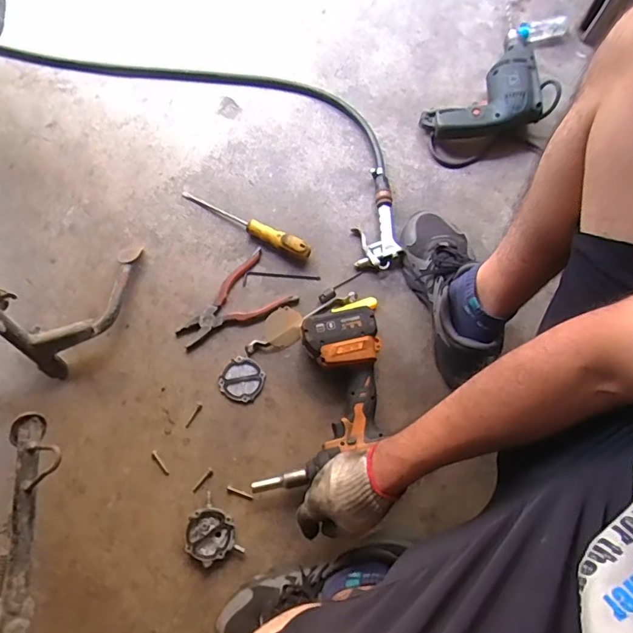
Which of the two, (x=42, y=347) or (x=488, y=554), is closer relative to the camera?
(x=488, y=554)

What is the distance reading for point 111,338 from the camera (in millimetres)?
760

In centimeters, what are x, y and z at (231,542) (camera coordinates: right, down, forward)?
(-11.7, 31.2, 65.4)

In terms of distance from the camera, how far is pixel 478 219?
0.831 m

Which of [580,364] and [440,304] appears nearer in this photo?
[580,364]

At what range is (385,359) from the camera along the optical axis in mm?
742

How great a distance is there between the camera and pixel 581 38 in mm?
965

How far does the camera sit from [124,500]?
68.4 cm

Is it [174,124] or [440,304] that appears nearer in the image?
[440,304]

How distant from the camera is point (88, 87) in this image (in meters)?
0.921

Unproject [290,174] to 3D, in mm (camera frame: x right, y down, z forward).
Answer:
(-48, -258, 864)

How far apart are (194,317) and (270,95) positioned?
0.471m

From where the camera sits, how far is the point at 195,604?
64.4 cm

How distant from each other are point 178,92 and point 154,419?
61.7 cm

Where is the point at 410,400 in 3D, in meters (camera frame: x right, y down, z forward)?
(0.144, 0.129, 0.728)

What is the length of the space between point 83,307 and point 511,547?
0.705 m

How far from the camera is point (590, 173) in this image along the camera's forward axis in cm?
40.4

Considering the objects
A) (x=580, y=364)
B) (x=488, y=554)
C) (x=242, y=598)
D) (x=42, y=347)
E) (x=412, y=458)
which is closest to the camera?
(x=488, y=554)

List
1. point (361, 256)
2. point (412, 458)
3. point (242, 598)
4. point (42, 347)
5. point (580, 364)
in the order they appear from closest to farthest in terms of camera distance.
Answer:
1. point (580, 364)
2. point (412, 458)
3. point (242, 598)
4. point (42, 347)
5. point (361, 256)

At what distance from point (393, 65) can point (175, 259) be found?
1.962ft

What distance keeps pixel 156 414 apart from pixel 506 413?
1.679 ft

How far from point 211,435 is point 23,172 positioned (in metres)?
0.594

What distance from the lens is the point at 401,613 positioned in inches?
11.50
